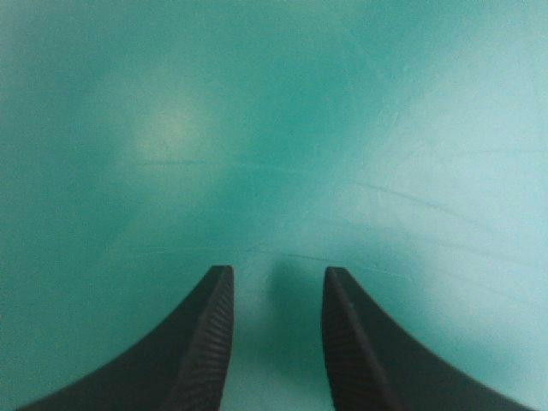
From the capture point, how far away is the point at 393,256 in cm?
13.6

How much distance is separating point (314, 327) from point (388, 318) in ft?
0.160

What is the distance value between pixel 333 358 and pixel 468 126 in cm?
8.6

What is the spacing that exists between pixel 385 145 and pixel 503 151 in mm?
36

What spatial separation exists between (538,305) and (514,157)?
0.147 ft

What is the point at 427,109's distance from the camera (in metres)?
0.141

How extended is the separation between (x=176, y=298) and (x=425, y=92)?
4.26 inches

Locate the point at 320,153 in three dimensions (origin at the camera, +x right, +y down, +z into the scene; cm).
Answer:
(1.6, -1.1, 14.2)

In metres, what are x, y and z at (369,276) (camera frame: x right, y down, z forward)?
(0.031, 0.029, 0.135)

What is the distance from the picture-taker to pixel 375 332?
8.4 cm

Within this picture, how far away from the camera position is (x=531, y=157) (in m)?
0.133

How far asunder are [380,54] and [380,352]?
101 mm

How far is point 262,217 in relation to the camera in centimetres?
14.3

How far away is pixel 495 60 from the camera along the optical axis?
13.9 centimetres

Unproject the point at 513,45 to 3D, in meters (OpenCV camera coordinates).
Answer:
(0.078, -0.045, 0.138)

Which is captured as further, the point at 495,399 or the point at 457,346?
the point at 457,346

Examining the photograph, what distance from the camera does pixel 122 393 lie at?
0.062m

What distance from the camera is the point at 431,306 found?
0.131 meters

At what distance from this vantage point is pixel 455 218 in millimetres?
136

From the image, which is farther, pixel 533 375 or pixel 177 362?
pixel 533 375

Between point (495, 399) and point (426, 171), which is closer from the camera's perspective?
point (495, 399)
